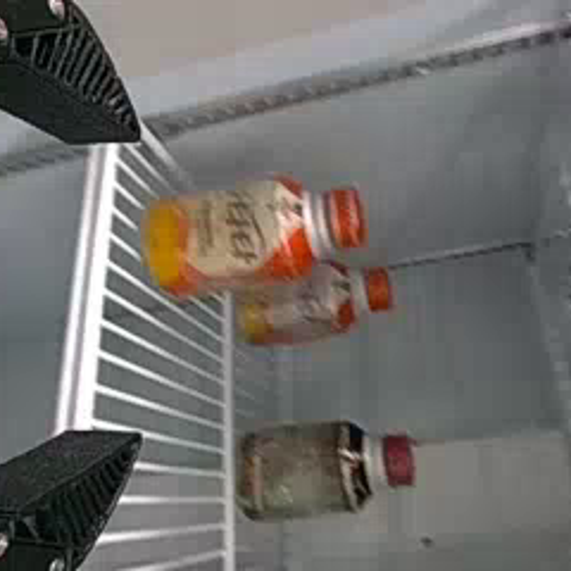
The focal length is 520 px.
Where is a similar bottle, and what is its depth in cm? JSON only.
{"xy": [312, 310], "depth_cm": 41.3}
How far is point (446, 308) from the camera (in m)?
0.56
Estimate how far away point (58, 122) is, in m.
0.16
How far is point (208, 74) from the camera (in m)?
0.31
